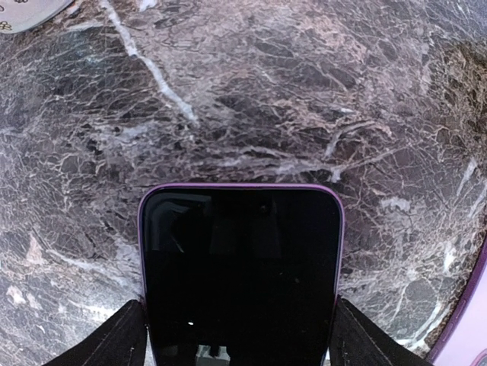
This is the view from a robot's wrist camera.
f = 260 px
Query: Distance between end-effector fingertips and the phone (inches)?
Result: Approximately 0.8 inches.
